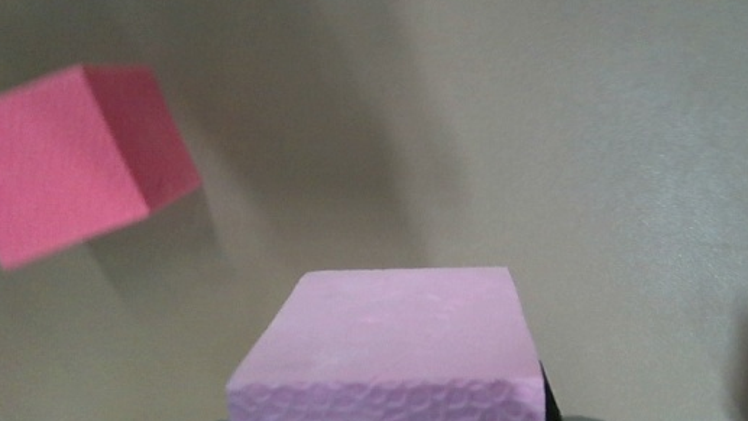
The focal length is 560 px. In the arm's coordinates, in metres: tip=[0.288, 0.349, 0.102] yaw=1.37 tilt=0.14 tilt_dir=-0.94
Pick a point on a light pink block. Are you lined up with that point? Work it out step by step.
Light pink block: pixel (387, 400)
Where the gripper would land: (439, 252)
Gap right in the picture: about 0.004 m
Gap up in the picture: about 0.028 m (measured in the arm's xy plane; from this camera angle, the point appears below the landing spot)
Picture right, in the arm's axes = (cos(yaw), sin(yaw)) = (cos(1.37), sin(1.37)) = (0.199, 0.980)
Picture up, in the arm's axes = (-sin(yaw), cos(yaw)) = (-0.980, 0.199)
Move = gap right * picture right + gap up * picture up = 0.004 * (0.199, 0.980) + 0.028 * (-0.980, 0.199) = (-0.027, 0.009) m
Goal = tip + move = (0.288, 0.349) + (-0.027, 0.009) = (0.261, 0.358) m
Distance to move = sqrt((-0.027)^2 + 0.009^2) = 0.028 m
Lined up (within 0.02 m)? 0.028 >= 0.02, so no
